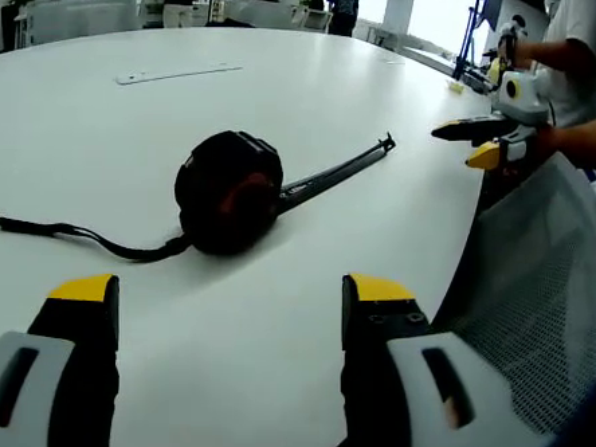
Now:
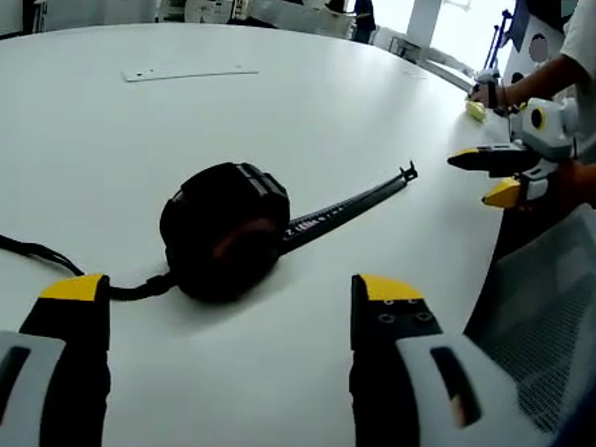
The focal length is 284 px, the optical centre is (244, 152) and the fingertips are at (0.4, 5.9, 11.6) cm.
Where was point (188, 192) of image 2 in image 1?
[197, 157]
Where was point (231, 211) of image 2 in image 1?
[233, 168]
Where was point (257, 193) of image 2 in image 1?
[254, 151]
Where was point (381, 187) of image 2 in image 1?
[362, 156]
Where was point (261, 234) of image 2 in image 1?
[260, 187]
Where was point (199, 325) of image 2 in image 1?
[213, 276]
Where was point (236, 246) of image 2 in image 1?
[239, 199]
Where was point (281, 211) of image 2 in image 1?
[275, 169]
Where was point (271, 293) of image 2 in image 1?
[273, 245]
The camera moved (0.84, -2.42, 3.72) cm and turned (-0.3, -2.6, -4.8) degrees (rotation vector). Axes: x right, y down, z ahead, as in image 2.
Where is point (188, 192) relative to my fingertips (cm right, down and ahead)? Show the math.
In image 1: (197, 157)
Lens distortion: small
With the camera's turn undone = (197, 157) rotated by (0.3, 2.6, 4.8) degrees = (210, 152)
Parallax in y = 152 − 192 = -40 px
Pixels from centre = 152 − 152 = 0 px
Depth = (focal length × move down − pixels from centre × move ahead) / parallax = (284 × (-2.42) − 0 × 3.72) / (-40) = (-687.28 − 0) / (-40) = -687.28 / (-40) = 17.2 cm
Right of the camera = (x − centre x) × depth / focal length = (188 − 244) × 17.2 / 284 = -3.4 cm
Down from the camera = (y − centre y) × depth / focal length = (192 − 152) × 17.2 / 284 = 2.4 cm
Offset = (right, down, depth) − fingertips = (-3.4, 2.4, 17.2) − (0.4, 5.9, 11.6) = (-3.8, -3.5, 5.6) cm
Between the fingers? no
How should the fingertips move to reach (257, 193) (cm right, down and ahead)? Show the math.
In image 1: (254, 151)
Lens distortion: small
With the camera's turn undone = (254, 151) rotated by (0.3, 2.6, 4.8) degrees = (267, 151)
Parallax in y = 151 − 193 = -42 px
Pixels from centre = 151 − 152 = -1 px
Depth = (focal length × move down − pixels from centre × move ahead) / parallax = (284 × (-2.42) − (-1) × 3.72) / (-42) = (-687.28 − (-3.72)) / (-42) = -683.56 / (-42) = 16.3 cm
Right of the camera = (x − centre x) × depth / focal length = (257 − 244) × 16.3 / 284 = 0.7 cm
Down from the camera = (y − centre y) × depth / focal length = (193 − 152) × 16.3 / 284 = 2.4 cm
Offset = (right, down, depth) − fingertips = (0.7, 2.4, 16.3) − (0.4, 5.9, 11.6) = (0.3, -3.5, 4.7) cm
Between the fingers? no
